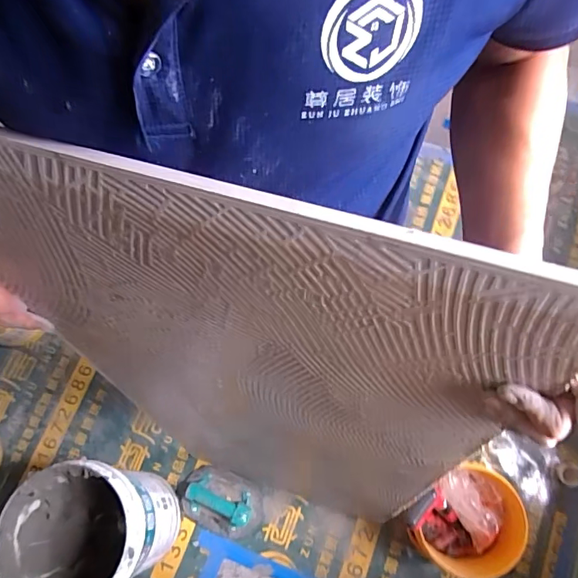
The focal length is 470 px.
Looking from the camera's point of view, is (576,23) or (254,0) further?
(576,23)

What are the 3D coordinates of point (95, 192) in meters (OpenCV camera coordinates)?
(-0.124, -0.061, 0.315)

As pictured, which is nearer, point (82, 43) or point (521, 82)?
point (82, 43)

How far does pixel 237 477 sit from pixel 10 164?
45.25 inches

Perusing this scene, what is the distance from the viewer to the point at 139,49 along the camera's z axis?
219 millimetres

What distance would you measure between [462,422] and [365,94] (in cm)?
29.6

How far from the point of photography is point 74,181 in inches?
12.29

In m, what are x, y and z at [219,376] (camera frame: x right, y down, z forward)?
(-0.087, 0.113, 0.584)

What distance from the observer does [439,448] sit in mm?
496

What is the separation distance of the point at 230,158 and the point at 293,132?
0.134 feet

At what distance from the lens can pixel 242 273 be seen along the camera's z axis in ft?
1.10

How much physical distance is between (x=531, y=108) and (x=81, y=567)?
4.300 ft

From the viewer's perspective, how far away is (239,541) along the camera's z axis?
1.22m

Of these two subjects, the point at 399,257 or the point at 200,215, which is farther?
the point at 200,215

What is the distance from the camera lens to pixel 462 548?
1130 mm

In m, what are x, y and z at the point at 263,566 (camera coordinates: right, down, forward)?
(-0.070, 0.765, 1.209)

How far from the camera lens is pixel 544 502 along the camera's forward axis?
1.19m

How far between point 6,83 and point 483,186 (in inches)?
12.72

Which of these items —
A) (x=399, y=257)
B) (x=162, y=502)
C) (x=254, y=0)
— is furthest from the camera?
(x=162, y=502)

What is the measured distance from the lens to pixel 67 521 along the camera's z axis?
3.924 ft

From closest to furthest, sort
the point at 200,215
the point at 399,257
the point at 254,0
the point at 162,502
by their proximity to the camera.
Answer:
1. the point at 254,0
2. the point at 399,257
3. the point at 200,215
4. the point at 162,502

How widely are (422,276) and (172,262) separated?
191 millimetres

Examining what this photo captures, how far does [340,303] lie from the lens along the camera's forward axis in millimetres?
319
